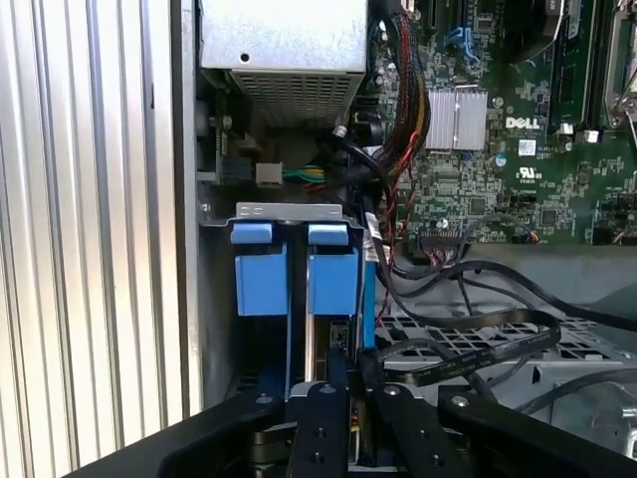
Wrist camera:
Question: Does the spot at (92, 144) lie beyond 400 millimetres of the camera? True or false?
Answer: False.

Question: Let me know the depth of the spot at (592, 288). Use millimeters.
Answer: Estimated at 329 millimetres.

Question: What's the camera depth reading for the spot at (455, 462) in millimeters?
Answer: 75 millimetres or so.

